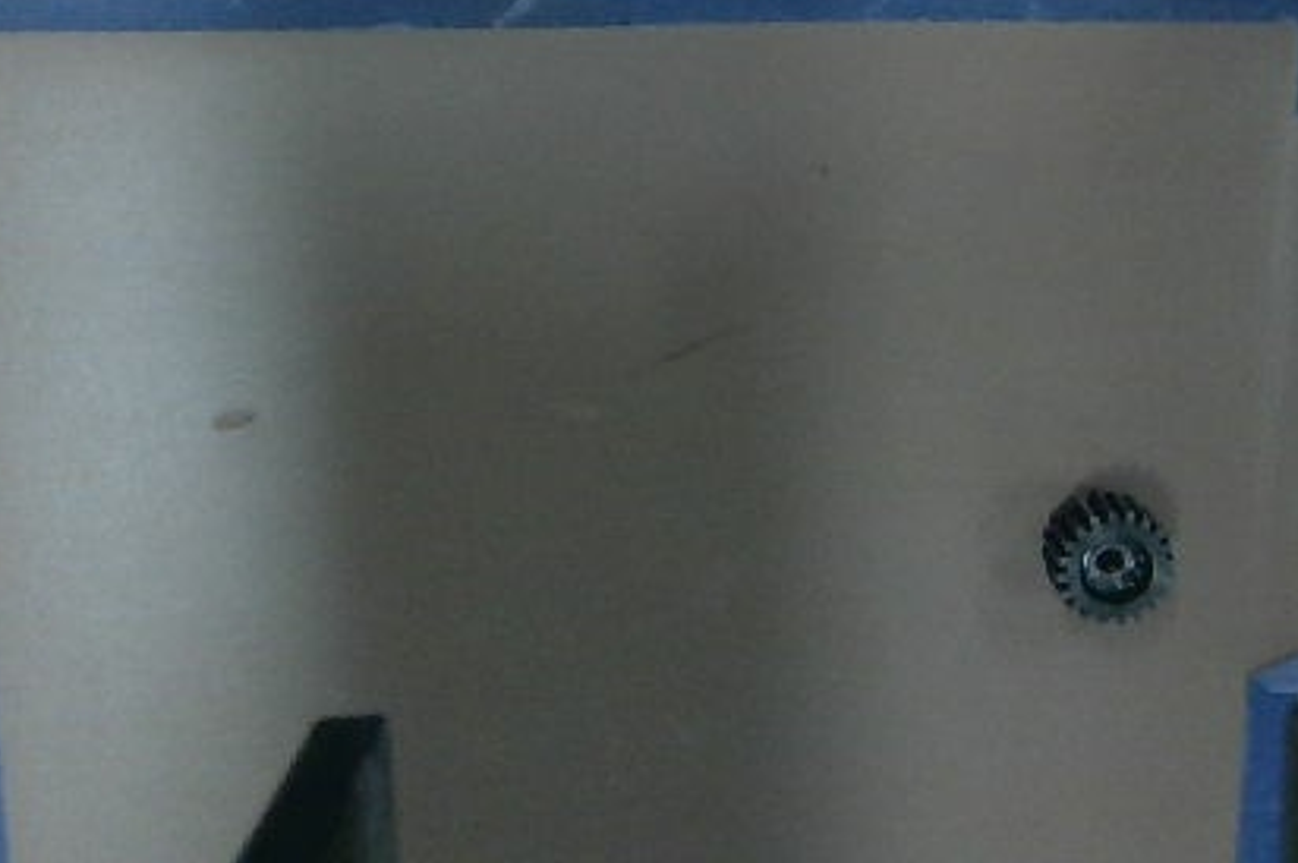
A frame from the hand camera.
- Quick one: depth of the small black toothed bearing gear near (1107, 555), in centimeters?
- 26.7 centimeters from the camera.
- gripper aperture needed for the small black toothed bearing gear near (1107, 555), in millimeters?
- 22 millimeters or so.
